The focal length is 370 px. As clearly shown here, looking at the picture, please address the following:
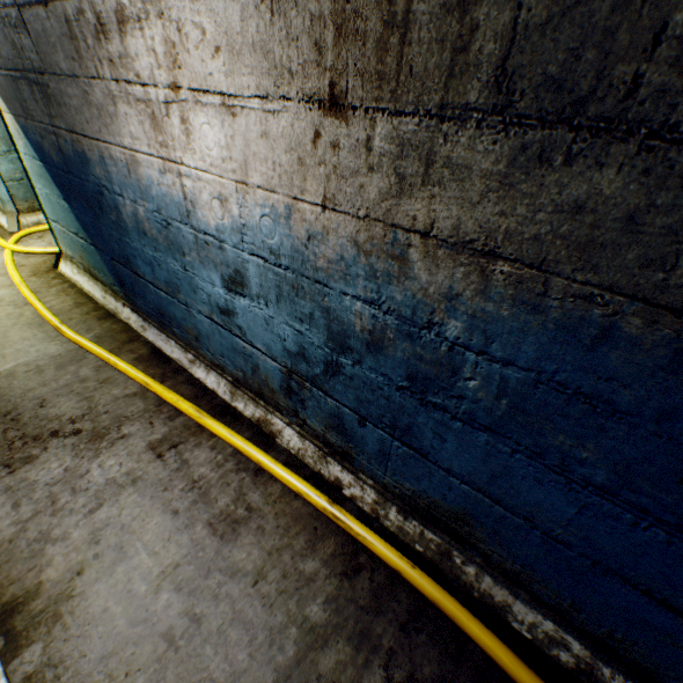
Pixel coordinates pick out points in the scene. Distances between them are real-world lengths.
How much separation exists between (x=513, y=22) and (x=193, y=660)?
7.89 ft

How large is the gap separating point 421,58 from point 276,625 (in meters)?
2.20

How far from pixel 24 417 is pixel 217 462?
1.46m

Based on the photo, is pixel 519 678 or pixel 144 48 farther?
pixel 144 48

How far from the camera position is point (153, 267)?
270cm

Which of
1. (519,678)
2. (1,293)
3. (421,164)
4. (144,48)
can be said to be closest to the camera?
(421,164)

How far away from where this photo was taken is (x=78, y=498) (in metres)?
2.09

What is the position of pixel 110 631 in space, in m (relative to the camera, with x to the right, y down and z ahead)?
(-1.02, 1.28, 1.62)

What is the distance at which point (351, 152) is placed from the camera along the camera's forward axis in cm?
123

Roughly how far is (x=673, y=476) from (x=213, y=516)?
2.00 m

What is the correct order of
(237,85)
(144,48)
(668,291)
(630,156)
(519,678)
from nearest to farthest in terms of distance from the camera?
(630,156) → (668,291) → (237,85) → (519,678) → (144,48)

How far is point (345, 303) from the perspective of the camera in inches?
62.1

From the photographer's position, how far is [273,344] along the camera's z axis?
210 centimetres

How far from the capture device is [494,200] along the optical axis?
102cm

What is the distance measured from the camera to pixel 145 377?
9.20 feet

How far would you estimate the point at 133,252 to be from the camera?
2.81 m

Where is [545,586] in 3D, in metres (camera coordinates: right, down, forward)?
(0.85, 1.03, 1.58)

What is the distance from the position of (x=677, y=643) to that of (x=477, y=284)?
4.62 feet

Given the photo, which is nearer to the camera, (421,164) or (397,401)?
(421,164)

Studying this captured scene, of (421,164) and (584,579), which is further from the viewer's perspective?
(584,579)

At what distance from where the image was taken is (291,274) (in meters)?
1.72

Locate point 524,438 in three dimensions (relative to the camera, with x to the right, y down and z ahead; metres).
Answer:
(0.64, 0.34, 1.31)

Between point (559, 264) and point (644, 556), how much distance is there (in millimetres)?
1010
